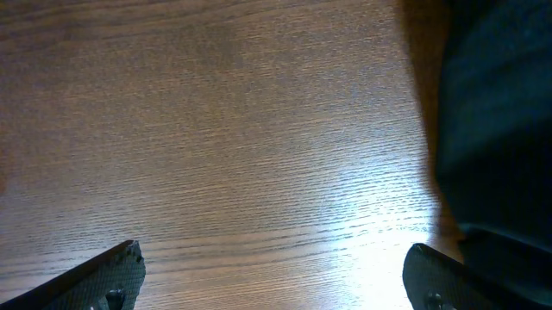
Question: camera to the dark cloth at pixel 504,129 distance pls
Answer: Around 15.4 cm.

Question: Where is the dark cloth at pixel 504,129 vertically relative to where my hand is pointing, in the wrist camera image?
Answer: Approximately 2.0 cm up.

Question: How far across, left or right, is the dark cloth at pixel 504,129 from the jaws?
Answer: Roughly 12.8 cm to the right.

